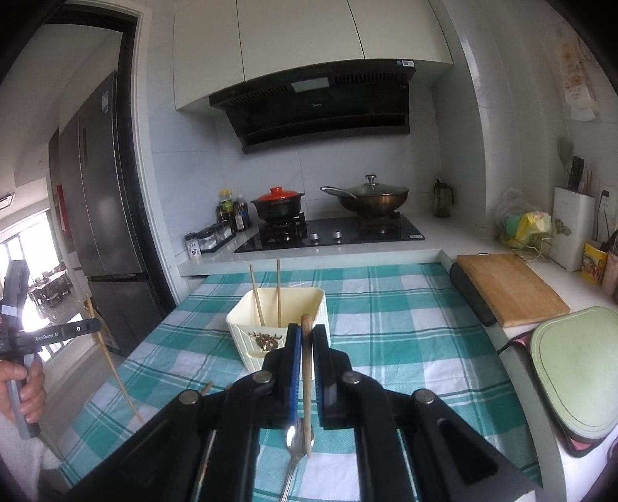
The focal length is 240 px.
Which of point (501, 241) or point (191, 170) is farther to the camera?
point (191, 170)

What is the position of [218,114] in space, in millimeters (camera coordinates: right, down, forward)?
(-508, -888, 1109)

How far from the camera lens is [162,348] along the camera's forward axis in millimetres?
510

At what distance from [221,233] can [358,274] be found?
72.0 cm

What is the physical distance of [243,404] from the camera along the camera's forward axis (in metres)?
0.061

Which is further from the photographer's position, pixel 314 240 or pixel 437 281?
pixel 314 240

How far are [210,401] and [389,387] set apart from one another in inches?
14.42

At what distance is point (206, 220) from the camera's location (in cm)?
114.7

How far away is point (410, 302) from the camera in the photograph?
21.85 inches

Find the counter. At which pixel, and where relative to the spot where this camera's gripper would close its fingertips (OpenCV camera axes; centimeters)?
(406, 321), offset (22.8, 8.6, 36.5)

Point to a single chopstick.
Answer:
[307,386]

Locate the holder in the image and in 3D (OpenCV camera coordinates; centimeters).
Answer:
(296, 306), at (-1.7, 7.8, 47.1)

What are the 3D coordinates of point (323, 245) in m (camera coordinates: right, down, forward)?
(0.068, -0.081, 0.869)

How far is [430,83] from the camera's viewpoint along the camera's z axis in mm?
832

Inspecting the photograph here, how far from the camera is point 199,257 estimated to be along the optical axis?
0.965 m

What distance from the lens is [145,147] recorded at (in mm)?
689

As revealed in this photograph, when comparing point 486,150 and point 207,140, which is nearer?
point 486,150

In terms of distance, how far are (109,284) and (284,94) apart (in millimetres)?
1395

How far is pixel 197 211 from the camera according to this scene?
1.071 metres

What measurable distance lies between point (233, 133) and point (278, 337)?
128.7 centimetres
